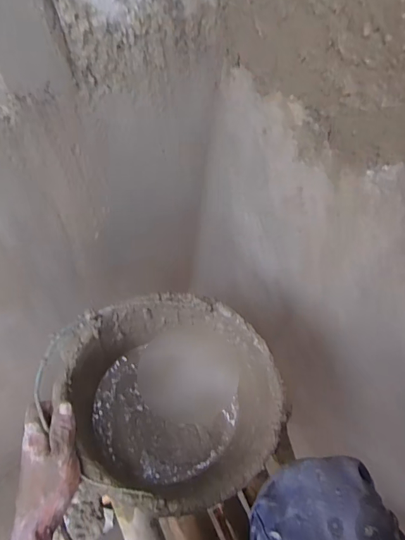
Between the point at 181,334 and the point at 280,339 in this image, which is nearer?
the point at 181,334

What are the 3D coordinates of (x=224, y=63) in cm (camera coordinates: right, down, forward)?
(3.9, -36.8, 74.7)

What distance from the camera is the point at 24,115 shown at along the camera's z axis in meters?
0.607

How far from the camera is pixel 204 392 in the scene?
0.682 metres

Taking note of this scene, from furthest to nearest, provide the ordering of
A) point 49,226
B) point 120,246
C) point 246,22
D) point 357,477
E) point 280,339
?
point 280,339
point 120,246
point 49,226
point 246,22
point 357,477

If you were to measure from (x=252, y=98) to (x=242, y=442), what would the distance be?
0.561 m

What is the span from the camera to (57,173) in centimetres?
72.4

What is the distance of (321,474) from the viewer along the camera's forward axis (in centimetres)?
37.1

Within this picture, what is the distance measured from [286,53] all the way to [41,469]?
2.057ft

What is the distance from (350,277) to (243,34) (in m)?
0.455

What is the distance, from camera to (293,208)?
787 mm

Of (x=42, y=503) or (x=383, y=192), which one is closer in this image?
(x=42, y=503)

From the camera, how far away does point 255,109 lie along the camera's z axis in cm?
73.2

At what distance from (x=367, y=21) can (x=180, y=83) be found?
0.338 meters

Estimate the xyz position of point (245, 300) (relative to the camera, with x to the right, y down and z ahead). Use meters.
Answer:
(0.125, 0.086, 1.204)

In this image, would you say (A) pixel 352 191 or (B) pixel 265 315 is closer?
(A) pixel 352 191

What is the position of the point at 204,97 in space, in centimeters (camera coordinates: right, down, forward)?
(0.3, -32.6, 79.0)

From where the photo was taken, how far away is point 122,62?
637mm

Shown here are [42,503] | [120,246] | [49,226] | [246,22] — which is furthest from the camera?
[120,246]

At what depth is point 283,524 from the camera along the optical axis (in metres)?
0.343

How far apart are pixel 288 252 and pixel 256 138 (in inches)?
10.13

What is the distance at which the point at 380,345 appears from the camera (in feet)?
2.711

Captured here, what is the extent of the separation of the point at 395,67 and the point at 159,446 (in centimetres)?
60.6
